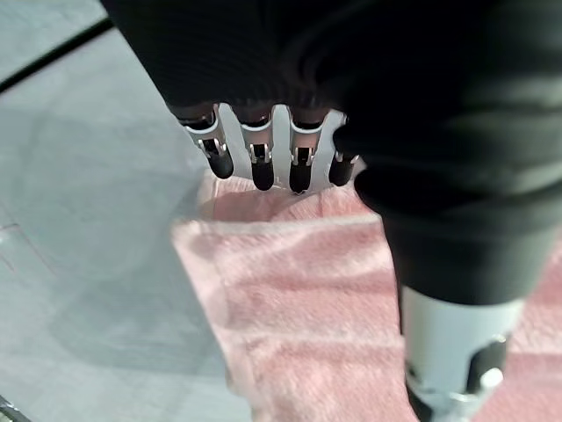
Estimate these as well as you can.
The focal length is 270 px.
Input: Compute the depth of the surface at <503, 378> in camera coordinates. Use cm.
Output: 19.0 cm from the camera.
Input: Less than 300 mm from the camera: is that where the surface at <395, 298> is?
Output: yes
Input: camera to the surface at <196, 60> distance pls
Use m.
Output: I'd estimate 0.072 m.
